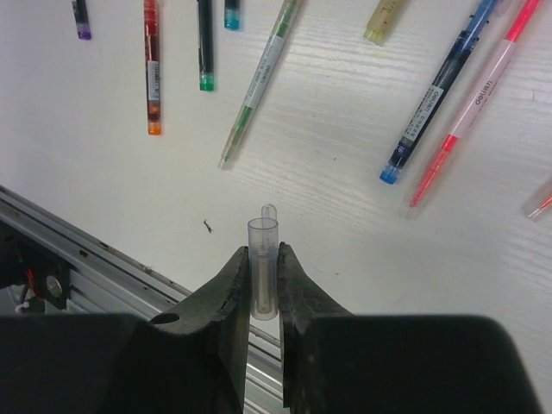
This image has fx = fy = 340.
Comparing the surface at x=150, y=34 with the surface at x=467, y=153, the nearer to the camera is the surface at x=467, y=153.
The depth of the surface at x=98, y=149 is 33 cm.
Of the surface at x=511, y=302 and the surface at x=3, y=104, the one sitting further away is the surface at x=3, y=104.
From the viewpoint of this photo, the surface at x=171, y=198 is 30 cm away.
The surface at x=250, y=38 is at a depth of 23 cm.
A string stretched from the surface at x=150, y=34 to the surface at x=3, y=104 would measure 27 cm.
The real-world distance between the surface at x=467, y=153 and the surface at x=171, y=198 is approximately 23 cm.
